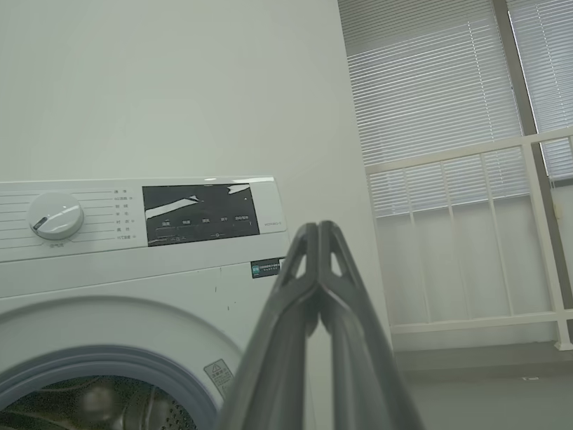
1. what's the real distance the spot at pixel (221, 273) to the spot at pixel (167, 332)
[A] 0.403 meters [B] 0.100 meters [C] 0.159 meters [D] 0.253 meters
[B] 0.100 meters
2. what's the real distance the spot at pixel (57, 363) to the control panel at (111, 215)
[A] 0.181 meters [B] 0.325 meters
[A] 0.181 meters
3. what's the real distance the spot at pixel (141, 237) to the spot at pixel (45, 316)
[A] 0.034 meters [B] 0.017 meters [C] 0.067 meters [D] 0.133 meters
[D] 0.133 meters
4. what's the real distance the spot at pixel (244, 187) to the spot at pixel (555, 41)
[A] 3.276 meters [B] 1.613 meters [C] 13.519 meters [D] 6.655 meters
[B] 1.613 meters
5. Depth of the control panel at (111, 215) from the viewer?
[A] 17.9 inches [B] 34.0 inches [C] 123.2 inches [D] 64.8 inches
[A] 17.9 inches
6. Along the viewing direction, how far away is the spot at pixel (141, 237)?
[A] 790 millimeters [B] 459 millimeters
[B] 459 millimeters
